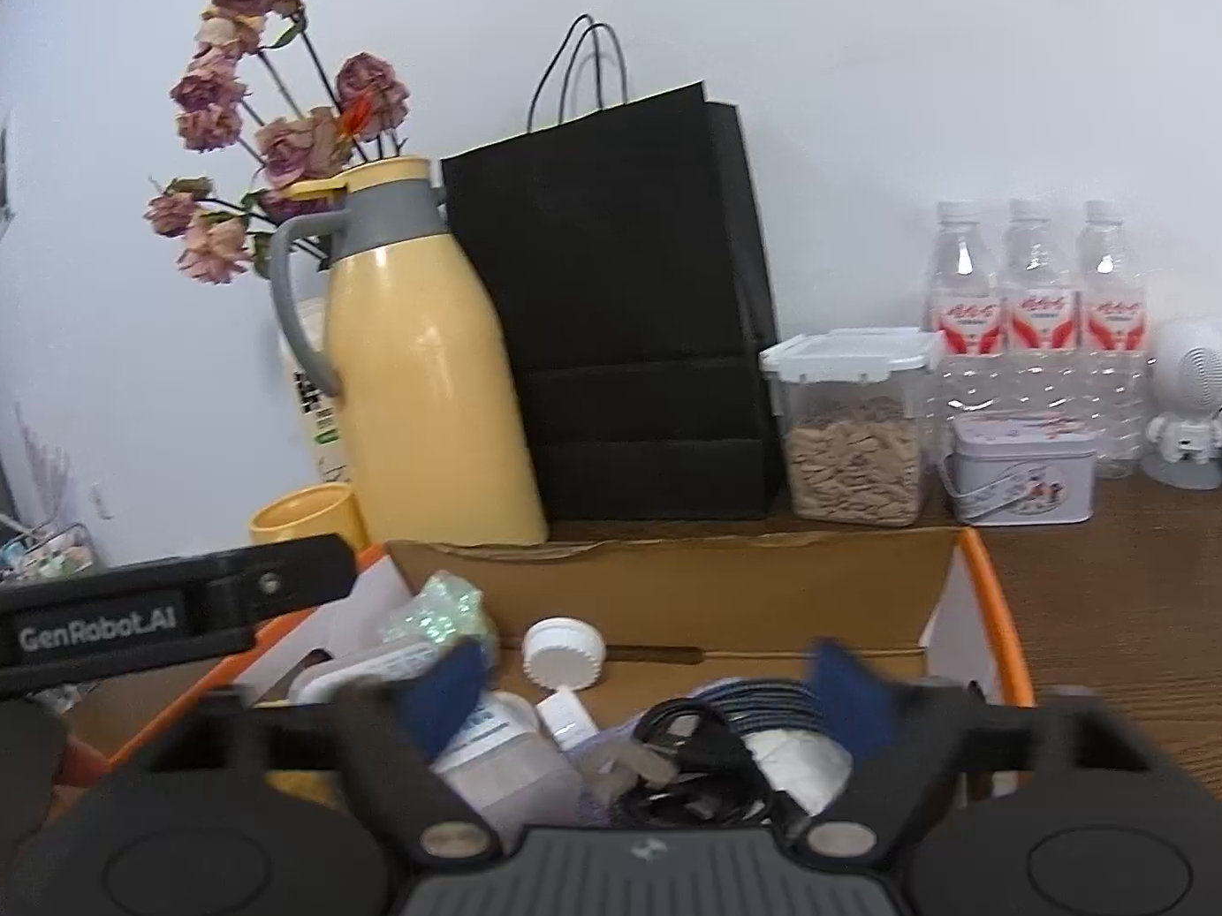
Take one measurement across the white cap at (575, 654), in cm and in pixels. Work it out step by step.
True size ≈ 4.1 cm
Opposite edges: (522, 654), (604, 654)
Size in the image = 604 - 522 = 82 px
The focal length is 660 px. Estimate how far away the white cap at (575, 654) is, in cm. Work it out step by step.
Depth = focal length * true size / size in the image = 660 * 4.1 / 82 = 33.0 cm
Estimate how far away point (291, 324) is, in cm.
36.9
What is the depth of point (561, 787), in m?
0.18
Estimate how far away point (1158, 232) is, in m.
0.40
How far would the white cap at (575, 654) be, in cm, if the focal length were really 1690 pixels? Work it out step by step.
Depth = focal length * true size / size in the image = 1690 * 4.1 / 82 = 84.5 cm
